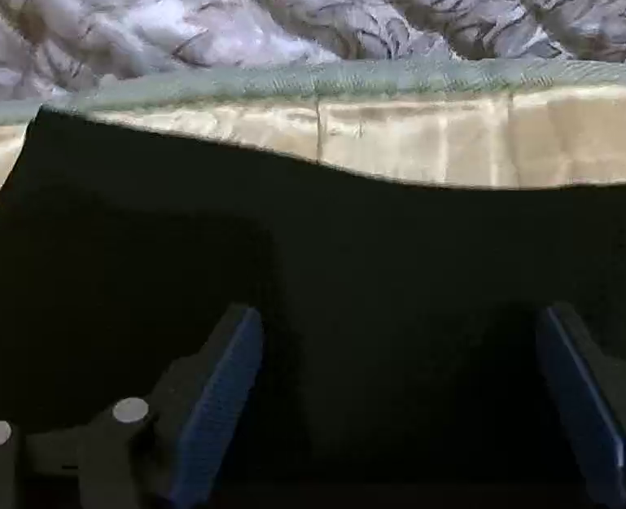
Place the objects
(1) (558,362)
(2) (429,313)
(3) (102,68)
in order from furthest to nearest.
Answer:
(3) (102,68)
(2) (429,313)
(1) (558,362)

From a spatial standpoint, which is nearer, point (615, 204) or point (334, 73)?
point (615, 204)

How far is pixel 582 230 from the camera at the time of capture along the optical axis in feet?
0.387

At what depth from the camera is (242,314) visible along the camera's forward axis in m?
0.111

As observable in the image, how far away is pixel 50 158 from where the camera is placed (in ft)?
0.494

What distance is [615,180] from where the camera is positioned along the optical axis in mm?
122

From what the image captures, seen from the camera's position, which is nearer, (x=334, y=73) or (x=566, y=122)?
(x=566, y=122)

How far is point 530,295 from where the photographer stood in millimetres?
115

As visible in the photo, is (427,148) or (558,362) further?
(427,148)

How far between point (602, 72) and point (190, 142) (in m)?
0.135

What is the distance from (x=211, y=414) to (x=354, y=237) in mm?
61

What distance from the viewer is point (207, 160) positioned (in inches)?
5.65

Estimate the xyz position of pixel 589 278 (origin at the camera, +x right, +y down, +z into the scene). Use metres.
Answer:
(0.069, 0.008, 0.112)

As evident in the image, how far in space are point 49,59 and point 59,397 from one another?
133 millimetres

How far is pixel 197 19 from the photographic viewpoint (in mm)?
161

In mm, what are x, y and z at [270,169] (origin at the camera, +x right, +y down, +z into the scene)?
(-12, -24, 140)

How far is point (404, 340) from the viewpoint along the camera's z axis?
116 millimetres

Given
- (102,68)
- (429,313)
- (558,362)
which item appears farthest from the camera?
(102,68)

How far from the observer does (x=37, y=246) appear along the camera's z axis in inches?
5.40

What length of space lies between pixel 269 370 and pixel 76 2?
144 millimetres

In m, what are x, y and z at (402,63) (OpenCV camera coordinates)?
(0.029, -0.063, 0.154)
